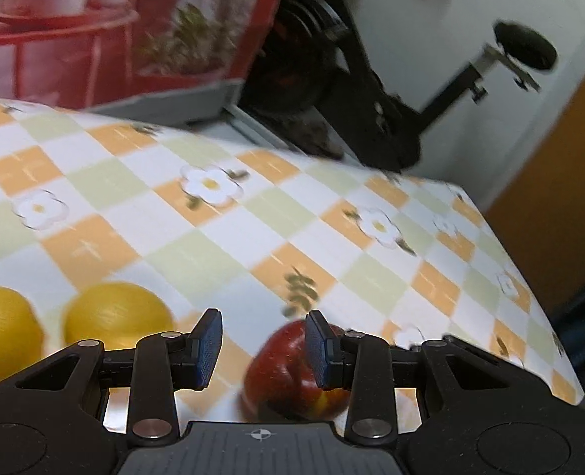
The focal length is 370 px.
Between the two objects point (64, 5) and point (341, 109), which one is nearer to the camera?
point (64, 5)

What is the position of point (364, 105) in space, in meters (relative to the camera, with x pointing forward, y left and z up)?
(1.130, -0.234, 0.419)

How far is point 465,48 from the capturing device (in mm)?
1091

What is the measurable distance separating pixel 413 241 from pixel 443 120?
105.7 cm

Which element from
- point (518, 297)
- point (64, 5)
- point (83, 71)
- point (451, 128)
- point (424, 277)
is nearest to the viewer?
point (424, 277)

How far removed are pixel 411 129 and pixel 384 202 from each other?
2.454 feet

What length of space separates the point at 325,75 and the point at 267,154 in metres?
0.88

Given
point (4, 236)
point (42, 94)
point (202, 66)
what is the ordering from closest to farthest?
point (4, 236), point (42, 94), point (202, 66)

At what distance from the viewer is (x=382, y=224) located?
0.40m

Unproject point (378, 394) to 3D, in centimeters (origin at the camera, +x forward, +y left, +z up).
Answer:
(7.5, -1.9, -3.4)

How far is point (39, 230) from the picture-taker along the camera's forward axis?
0.742ft

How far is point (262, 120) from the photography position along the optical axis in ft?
4.36

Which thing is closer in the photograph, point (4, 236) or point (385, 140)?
point (4, 236)

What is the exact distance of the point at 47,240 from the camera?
0.22 metres

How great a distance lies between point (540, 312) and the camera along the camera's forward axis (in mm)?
418

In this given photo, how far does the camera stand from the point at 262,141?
1.30 meters

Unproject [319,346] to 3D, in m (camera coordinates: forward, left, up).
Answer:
(0.119, -0.009, -0.035)

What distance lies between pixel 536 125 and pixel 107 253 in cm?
135.3

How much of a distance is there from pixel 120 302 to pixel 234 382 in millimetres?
91

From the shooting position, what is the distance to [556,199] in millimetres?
659

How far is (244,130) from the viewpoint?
130.4 cm

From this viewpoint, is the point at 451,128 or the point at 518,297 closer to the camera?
the point at 518,297

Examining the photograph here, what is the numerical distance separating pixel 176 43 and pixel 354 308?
88.3 centimetres
